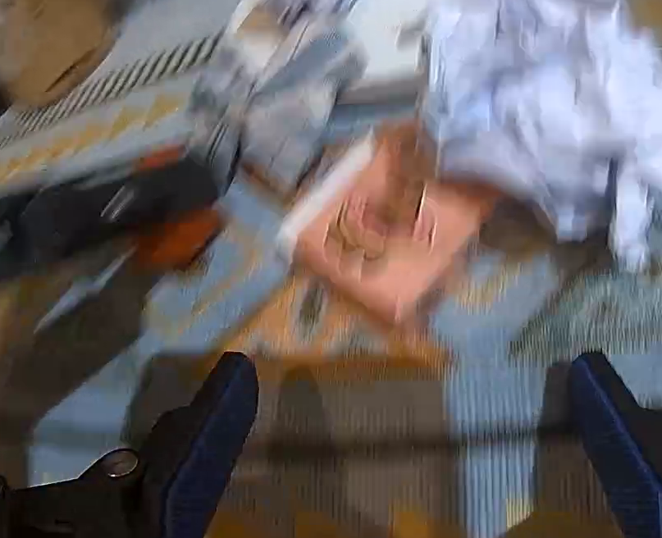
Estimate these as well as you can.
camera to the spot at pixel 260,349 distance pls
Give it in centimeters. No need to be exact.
16 cm
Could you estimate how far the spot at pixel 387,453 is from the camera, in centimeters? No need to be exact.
13 cm
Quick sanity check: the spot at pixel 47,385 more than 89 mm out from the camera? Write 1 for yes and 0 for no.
1
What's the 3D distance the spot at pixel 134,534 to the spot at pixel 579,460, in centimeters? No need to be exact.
10 cm
